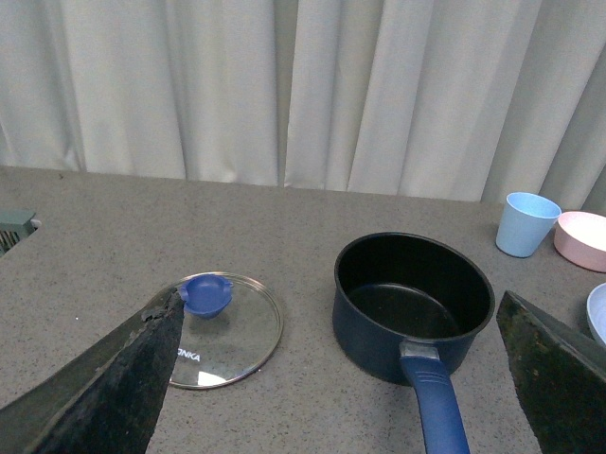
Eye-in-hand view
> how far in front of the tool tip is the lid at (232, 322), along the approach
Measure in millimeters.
252 mm
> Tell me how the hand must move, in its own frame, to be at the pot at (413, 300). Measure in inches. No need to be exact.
right 5 in, down 10 in and forward 12 in
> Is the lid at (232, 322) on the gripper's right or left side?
left
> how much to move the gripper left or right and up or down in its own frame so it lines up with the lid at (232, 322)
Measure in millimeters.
left 92 mm and down 244 mm
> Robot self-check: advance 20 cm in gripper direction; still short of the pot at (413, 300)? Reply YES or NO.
YES
